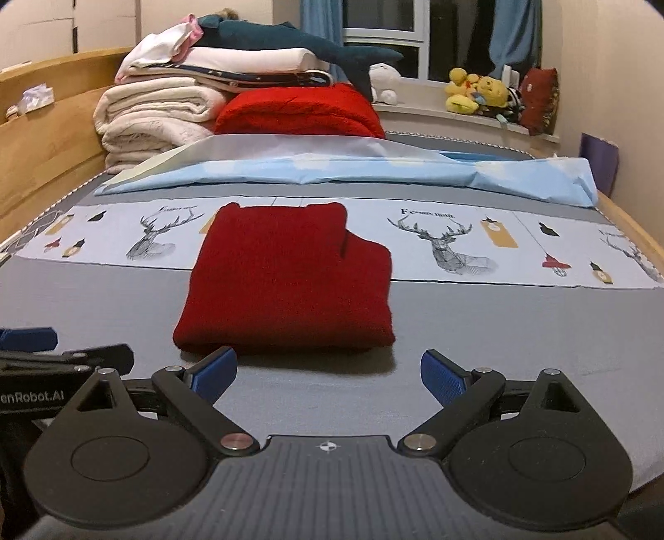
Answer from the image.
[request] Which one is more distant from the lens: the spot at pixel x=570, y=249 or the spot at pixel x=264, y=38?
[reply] the spot at pixel x=264, y=38
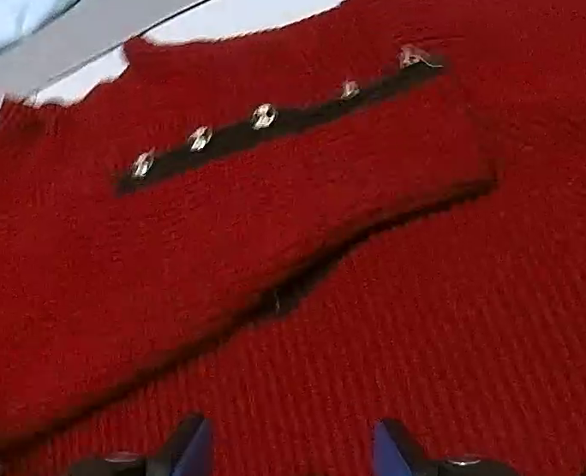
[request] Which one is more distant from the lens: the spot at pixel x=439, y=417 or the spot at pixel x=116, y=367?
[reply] the spot at pixel x=116, y=367
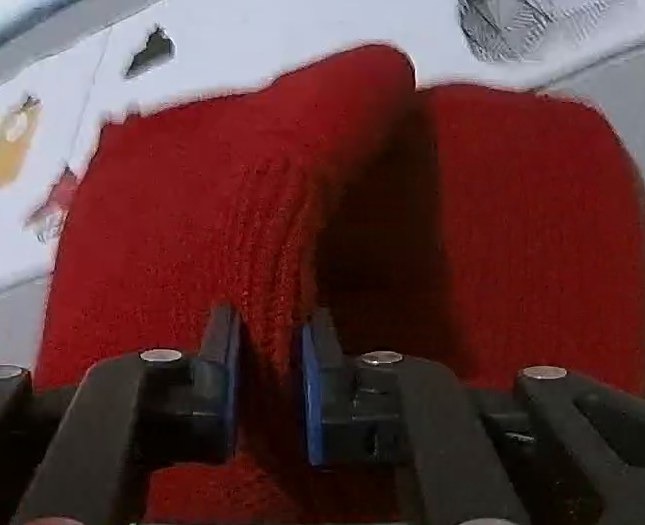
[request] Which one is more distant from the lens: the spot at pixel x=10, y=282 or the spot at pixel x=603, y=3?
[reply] the spot at pixel x=10, y=282
